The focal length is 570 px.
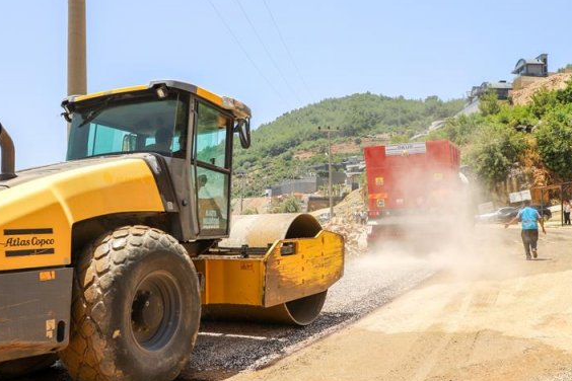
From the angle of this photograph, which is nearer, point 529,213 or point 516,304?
point 516,304

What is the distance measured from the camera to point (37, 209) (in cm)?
396

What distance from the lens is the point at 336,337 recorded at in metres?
6.65

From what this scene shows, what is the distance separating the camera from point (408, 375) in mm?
5009

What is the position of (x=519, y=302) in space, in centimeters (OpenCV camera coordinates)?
(356, 171, 853)

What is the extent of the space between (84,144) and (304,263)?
288 cm

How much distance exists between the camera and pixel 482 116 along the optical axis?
72517mm

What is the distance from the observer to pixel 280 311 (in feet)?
23.3

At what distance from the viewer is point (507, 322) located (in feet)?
23.4

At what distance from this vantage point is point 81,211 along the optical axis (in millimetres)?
4321

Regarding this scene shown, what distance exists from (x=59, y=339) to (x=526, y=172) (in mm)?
49362

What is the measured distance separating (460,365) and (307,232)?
3.06 meters

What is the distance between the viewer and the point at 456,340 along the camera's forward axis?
625cm

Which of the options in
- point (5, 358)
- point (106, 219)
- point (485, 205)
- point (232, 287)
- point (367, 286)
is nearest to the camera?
point (5, 358)

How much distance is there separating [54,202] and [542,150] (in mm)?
50344

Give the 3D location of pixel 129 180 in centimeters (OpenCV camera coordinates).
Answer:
(-131, -8, 482)

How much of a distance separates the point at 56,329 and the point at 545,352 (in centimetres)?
453

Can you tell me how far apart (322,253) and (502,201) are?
147ft

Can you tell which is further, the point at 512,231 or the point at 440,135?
the point at 440,135

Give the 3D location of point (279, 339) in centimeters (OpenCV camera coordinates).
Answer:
(-7, 175, 667)

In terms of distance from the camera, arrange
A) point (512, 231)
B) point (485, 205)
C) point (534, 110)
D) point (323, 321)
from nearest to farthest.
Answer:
point (323, 321), point (512, 231), point (485, 205), point (534, 110)

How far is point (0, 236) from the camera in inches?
147

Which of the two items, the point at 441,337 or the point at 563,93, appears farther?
the point at 563,93
